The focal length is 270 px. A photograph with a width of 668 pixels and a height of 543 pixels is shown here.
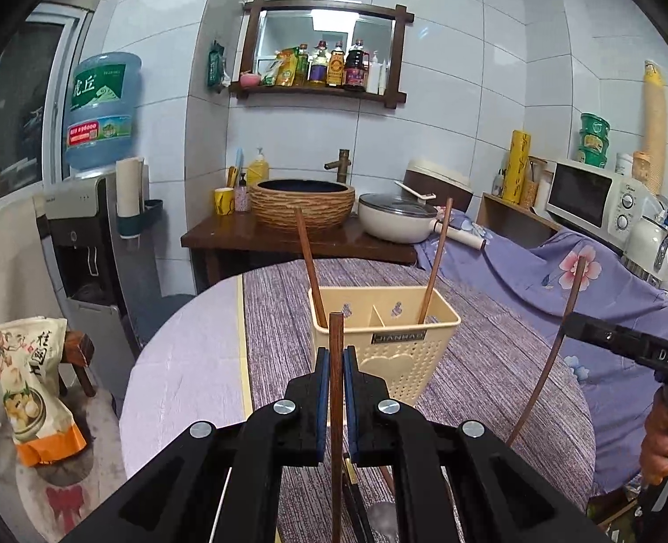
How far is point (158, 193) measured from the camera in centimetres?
79.2

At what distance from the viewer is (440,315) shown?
27.3cm

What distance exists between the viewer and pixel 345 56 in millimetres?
879

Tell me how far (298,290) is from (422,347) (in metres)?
0.351

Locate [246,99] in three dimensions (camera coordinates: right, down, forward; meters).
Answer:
(-0.396, -0.782, 1.009)

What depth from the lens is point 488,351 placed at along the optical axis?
424 millimetres

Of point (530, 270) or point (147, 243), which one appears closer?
point (530, 270)

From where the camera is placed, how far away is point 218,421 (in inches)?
10.58

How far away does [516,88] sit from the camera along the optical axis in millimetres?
952

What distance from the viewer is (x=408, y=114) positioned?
3.496ft

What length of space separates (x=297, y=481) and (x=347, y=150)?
1.116 m

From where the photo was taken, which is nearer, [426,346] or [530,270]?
[426,346]

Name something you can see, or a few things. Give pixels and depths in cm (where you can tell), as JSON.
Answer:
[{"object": "water dispenser", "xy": [89, 234]}, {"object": "microwave", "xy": [600, 202]}, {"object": "woven basin", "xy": [302, 202]}, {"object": "white pot", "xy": [398, 218], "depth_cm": 82.3}, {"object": "snack bag", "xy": [32, 384]}, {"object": "brown wooden chopstick", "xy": [336, 412]}]

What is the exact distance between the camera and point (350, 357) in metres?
0.108

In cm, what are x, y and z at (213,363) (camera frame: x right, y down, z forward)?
(-17.6, 13.2, 35.1)

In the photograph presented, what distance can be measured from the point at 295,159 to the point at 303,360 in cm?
100.3

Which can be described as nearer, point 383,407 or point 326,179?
point 383,407

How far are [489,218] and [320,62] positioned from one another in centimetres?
110.7
